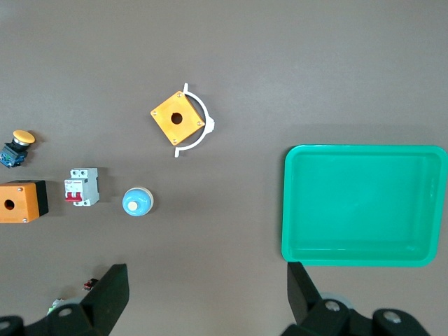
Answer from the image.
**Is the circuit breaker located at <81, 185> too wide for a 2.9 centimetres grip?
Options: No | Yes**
Yes

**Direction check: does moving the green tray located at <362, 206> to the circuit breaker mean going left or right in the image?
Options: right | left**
left

